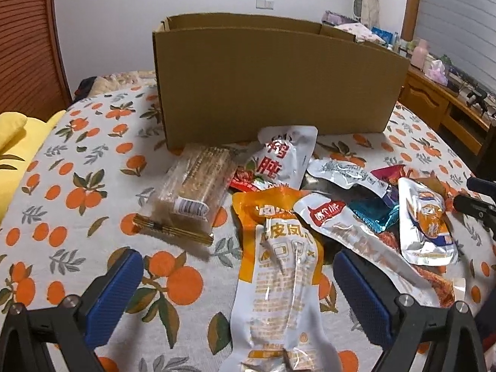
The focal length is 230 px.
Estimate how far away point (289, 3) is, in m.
1.613
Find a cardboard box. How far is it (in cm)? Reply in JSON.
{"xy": [232, 75], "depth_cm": 18.5}
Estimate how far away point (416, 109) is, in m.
1.078
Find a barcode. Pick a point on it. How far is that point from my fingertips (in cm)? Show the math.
Where the fingertips would meet: pixel (240, 245), depth ≈ 13.1 cm
Barcode: pixel (186, 207), depth ≈ 15.0 cm
Ahead = object depth - fingertip depth = 15.0 - 13.1 = 1.9 cm
Right of the fingertips ≈ -3.5 cm
Down from the fingertips ≈ -2.0 cm
Straight-line distance = sqrt(ahead^2 + right^2 + down^2) = sqrt(1.9^2 + (-3.5)^2 + (-2.0)^2) = 4.5 cm
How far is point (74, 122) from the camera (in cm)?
27.5
